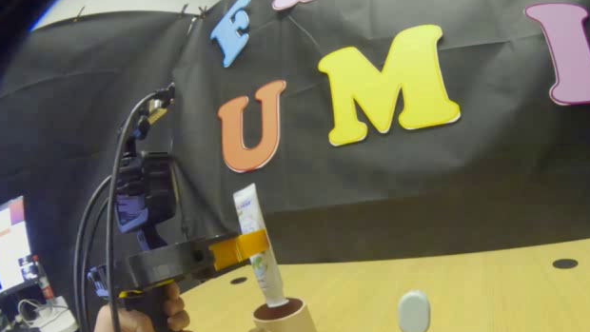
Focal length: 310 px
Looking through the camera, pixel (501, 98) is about 54.0 cm away.
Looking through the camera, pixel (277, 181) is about 92.2 cm away.
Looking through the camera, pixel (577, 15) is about 40.6 cm away.
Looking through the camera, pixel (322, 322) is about 45.1 cm away.
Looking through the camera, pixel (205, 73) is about 129.4 cm away.
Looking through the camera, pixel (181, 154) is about 131.9 cm away.
